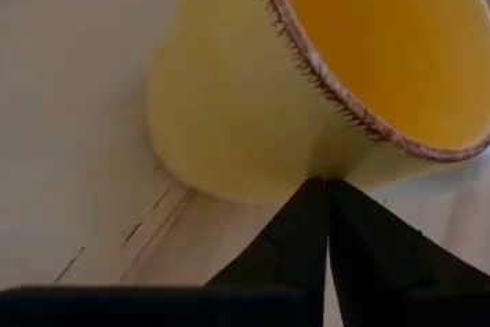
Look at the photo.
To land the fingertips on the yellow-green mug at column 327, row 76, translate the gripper 3 mm to the left, 36 mm up and 18 mm back.
